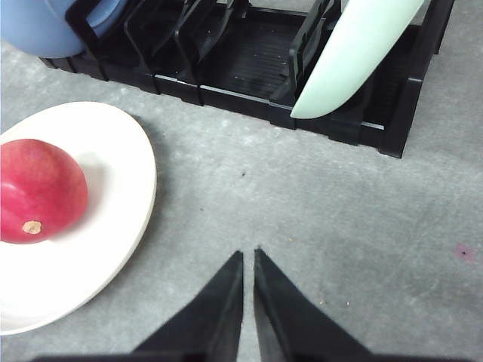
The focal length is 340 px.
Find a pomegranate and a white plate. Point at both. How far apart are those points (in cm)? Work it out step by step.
Pomegranate: at (37, 192), depth ~ 23.5 cm
White plate: at (112, 226), depth ~ 27.8 cm
Offset across the image ~ 4.5 cm
Depth offset = 27.8 - 23.5 = 4.3 cm
Straight-line distance = sqrt(offset across the image**2 + depth offset**2) = sqrt(4.5**2 + 4.3**2) = 6.2 cm
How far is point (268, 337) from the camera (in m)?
0.09
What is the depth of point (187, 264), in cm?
24.7
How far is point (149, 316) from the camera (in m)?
0.24
